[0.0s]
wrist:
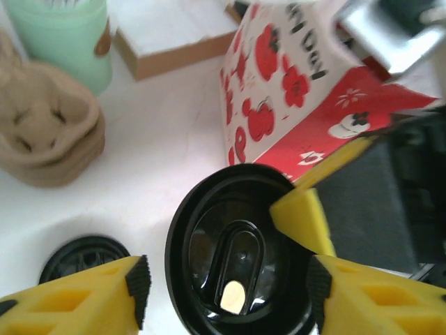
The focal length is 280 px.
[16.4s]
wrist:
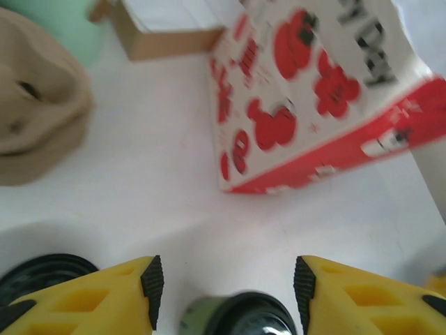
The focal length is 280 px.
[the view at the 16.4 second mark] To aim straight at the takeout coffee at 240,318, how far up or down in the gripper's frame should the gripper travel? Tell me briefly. Shift 12 centimeters down to line up.
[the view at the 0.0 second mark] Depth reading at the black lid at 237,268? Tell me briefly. I'd estimate 15 centimeters.
